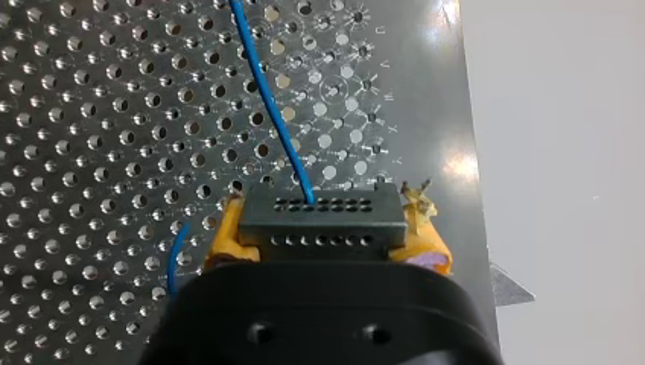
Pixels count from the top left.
**Question:** Camera-to-pixel (552, 111) range, in centimeters? Return JSON.
**Answer:** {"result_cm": 29.9}

**Question:** Give me the depth of pixel (57, 341). (Unit: centimeters) Return JSON.
**Answer:** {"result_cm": 30.2}

**Question:** Less than 70cm from the camera: is that where pixel (511, 152) is? Return JSON.
**Answer:** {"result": true}

**Question:** Between pixel (552, 111) and pixel (57, 341), how far is it, in centimeters? Return JSON.
**Answer:** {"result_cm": 35.7}

**Question:** i need the depth for pixel (108, 78)
(Unit: centimeters) Return JSON.
**Answer:** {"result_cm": 28.7}

**Question:** What's the depth of pixel (335, 70) in this frame, in centimeters? Return JSON.
**Answer:** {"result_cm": 28.9}

